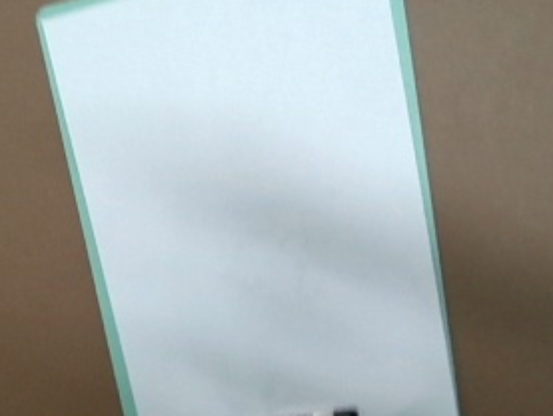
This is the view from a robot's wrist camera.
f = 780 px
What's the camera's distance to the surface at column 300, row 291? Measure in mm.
I'd say 488 millimetres.
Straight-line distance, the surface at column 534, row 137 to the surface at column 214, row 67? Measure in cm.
Just about 19.2 centimetres.
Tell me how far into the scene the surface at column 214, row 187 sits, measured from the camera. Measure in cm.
Depth: 49.0 centimetres.
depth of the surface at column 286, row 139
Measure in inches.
Depth: 18.9 inches.
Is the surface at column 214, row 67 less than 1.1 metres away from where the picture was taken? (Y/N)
Y.
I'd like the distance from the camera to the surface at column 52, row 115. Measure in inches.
Roughly 19.8 inches.
